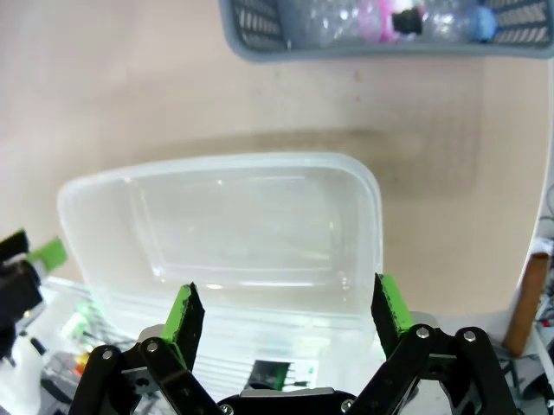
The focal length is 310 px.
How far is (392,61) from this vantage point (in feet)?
0.85

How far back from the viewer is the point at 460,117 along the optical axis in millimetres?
263

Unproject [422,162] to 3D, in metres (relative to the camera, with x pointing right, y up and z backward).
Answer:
(0.145, 0.052, -0.290)

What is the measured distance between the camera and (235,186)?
345mm

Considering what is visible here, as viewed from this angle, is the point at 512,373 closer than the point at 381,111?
No

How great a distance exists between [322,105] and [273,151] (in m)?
0.07

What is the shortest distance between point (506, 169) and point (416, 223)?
0.391 ft

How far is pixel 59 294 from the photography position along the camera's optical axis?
0.77 meters

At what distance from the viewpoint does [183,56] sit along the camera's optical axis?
0.30 meters

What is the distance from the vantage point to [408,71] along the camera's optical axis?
259 millimetres

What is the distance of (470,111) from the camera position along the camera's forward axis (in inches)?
10.16

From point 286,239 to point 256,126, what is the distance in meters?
0.13

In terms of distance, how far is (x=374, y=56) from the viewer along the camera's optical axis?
0.26 metres

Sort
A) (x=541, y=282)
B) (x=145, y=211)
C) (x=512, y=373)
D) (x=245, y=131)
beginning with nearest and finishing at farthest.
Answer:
1. (x=245, y=131)
2. (x=145, y=211)
3. (x=541, y=282)
4. (x=512, y=373)

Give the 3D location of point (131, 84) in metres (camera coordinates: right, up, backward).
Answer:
(-0.172, 0.153, -0.322)

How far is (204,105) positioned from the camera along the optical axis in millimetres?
316

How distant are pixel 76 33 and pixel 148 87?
152 millimetres

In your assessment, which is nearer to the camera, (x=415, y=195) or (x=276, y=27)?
(x=276, y=27)

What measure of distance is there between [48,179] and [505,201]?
63.2 centimetres

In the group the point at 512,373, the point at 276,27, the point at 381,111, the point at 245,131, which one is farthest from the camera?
the point at 512,373

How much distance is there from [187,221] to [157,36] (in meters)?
0.22

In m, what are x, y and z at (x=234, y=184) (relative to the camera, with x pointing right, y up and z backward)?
(-0.048, 0.032, -0.344)

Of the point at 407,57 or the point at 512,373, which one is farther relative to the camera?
the point at 512,373
